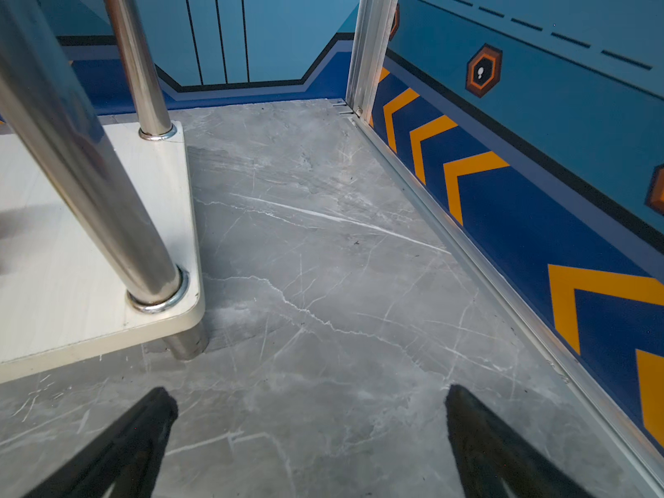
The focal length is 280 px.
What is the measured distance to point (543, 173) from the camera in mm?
281

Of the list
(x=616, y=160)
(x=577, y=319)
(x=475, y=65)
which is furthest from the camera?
(x=475, y=65)

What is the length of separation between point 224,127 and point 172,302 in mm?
306

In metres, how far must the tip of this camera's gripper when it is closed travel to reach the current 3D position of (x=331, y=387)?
0.103

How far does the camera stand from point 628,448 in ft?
0.706

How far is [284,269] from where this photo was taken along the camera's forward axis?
24.3 cm

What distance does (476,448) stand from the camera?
0.277 feet

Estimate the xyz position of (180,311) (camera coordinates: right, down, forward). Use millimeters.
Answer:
(-78, 30, 138)

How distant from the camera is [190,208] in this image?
183 mm

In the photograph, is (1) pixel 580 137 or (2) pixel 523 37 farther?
(2) pixel 523 37

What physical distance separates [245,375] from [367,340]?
9.1cm

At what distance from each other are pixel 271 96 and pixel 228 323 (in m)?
0.398

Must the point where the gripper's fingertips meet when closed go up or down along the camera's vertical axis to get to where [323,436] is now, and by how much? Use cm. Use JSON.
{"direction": "down", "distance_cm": 5.8}

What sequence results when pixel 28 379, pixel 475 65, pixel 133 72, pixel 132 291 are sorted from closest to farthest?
pixel 132 291, pixel 28 379, pixel 133 72, pixel 475 65

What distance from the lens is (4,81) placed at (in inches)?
2.33

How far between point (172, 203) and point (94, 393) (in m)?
0.121

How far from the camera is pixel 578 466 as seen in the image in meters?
0.187

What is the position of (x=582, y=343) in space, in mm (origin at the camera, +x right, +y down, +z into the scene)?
(229, 82, 284)

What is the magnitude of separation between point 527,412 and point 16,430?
315 millimetres

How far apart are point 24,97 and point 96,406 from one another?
172 millimetres

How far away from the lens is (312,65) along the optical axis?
46.3 cm

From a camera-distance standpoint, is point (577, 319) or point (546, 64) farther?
point (577, 319)

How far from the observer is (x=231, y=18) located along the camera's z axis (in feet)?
1.225

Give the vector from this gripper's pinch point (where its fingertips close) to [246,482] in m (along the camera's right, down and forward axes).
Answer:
(-0.038, 0.072, 0.058)

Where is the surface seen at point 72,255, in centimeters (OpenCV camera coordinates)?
(-14.8, 0.4, 14.6)

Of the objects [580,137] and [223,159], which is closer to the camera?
[580,137]

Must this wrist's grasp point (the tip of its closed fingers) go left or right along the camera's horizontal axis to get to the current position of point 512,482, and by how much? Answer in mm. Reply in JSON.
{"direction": "right", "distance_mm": 52}
